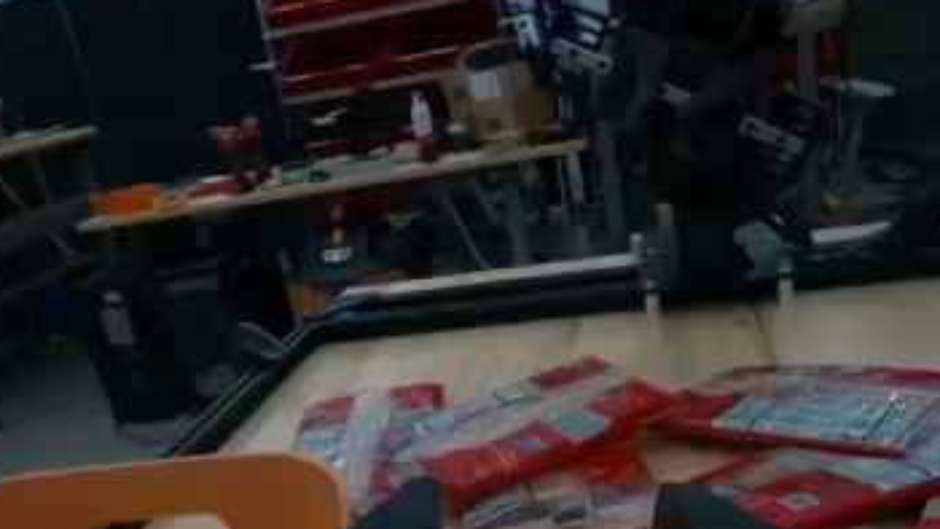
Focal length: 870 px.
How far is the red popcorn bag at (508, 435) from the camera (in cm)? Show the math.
True span ≈ 14.2 cm
Edges: (428, 471), (637, 380)
Span in pixels = sqrt((637 - 428)^2 + (471 - 380)^2) = 228 px
Depth = focal length * true span / span in pixels = 870 * 14.2 / 228 = 54.2 cm
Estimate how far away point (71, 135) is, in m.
4.631
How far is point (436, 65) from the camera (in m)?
5.039
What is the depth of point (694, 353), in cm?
64.2
